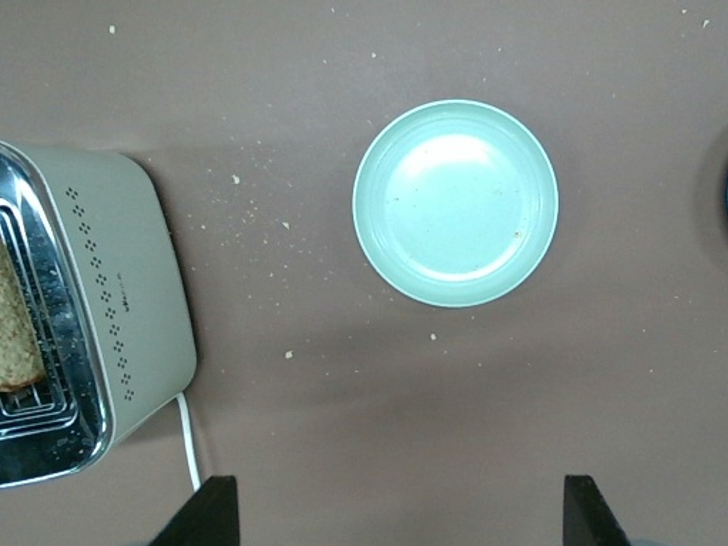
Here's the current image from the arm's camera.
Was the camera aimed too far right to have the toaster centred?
yes
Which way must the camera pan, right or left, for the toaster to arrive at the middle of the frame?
left
